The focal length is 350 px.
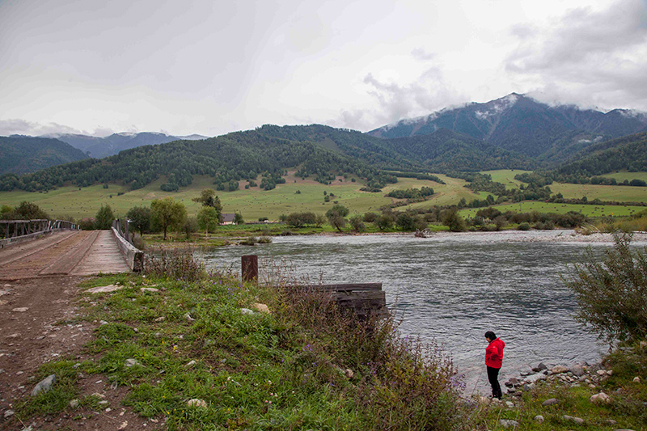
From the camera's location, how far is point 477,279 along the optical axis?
26828 mm

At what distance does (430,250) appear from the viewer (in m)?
49.8

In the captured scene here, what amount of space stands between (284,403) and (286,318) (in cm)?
277

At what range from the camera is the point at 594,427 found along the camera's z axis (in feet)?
21.0

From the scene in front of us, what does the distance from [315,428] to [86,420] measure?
244 cm

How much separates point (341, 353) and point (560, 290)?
21.2m

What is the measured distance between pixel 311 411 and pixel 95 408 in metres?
2.42

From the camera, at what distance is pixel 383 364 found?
6.82 m

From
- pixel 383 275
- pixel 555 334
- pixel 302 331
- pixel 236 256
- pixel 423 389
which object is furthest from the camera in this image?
pixel 236 256

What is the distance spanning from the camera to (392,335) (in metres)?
7.71

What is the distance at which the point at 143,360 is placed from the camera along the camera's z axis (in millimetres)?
4738

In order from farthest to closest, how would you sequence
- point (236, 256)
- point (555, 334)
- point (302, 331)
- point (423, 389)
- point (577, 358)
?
1. point (236, 256)
2. point (555, 334)
3. point (577, 358)
4. point (302, 331)
5. point (423, 389)

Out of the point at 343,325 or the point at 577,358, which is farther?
the point at 577,358

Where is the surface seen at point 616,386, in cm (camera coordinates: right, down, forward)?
(723, 423, 862)

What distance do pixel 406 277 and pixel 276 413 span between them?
24244mm

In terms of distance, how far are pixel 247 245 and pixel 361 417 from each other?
64.4 metres

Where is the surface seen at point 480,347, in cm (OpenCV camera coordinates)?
(593, 497, 1319)

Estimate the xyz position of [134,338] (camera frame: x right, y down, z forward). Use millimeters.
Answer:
(-2951, 1921, 5465)

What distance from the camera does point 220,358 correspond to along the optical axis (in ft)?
17.1

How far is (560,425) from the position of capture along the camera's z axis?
263 inches

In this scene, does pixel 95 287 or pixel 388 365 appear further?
pixel 95 287

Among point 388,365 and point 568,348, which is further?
point 568,348

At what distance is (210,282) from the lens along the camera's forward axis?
932 centimetres
